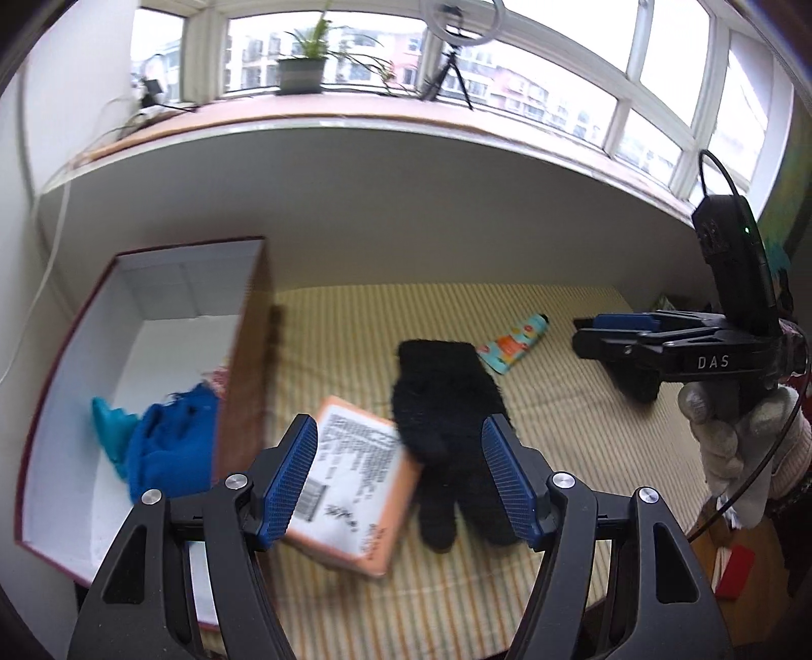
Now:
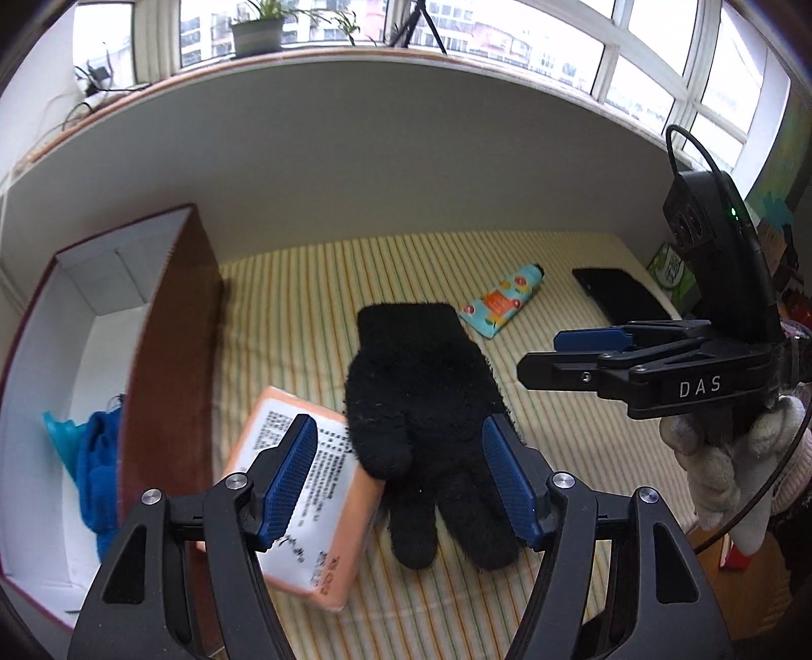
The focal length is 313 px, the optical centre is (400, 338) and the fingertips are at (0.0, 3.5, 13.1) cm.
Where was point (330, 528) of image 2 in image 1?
[380, 505]
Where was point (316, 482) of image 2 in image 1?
[369, 469]
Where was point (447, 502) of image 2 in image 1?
[465, 498]
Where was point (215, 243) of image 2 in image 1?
[274, 273]
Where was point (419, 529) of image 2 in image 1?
[442, 518]
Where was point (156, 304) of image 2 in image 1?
[246, 316]
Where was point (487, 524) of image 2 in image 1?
[500, 517]
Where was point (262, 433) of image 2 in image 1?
[326, 430]
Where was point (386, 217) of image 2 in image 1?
[420, 267]
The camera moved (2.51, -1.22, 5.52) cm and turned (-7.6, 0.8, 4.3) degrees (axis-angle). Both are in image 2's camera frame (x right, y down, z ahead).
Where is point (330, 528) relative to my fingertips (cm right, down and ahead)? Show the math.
Match in image 1: (380, 505)
Lens distortion: too large to triangulate
Depth by eye ≈ 12.7 cm
Right of the camera ≈ -3.3 cm
Down from the camera ≈ 9.1 cm
Offset = (right, down, depth) - fingertips = (-3.3, 9.1, 12.7) - (0.0, 3.5, 13.1) = (-3.3, 5.6, -0.4) cm
Between the fingers? no
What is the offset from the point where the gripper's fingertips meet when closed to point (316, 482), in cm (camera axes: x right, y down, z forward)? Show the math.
Match in image 1: (369, 469)
Lens distortion: too large to triangulate
Depth by eye ≈ 13.9 cm
Right of the camera ≈ -4.1 cm
Down from the camera ≈ 7.1 cm
Offset = (right, down, depth) - fingertips = (-4.1, 7.1, 13.9) - (0.0, 3.5, 13.1) = (-4.1, 3.6, 0.8) cm
Between the fingers? no
